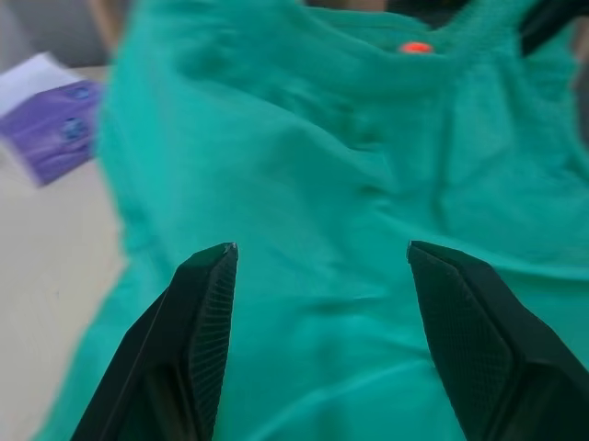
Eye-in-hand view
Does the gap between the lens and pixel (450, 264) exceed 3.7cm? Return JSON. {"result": true}
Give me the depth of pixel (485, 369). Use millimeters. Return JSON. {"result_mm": 66}
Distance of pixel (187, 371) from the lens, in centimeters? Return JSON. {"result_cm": 6.2}
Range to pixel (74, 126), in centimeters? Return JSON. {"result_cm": 38.7}
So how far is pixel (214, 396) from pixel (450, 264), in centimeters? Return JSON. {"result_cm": 5.8}
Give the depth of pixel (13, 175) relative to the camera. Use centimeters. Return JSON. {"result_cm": 38.6}
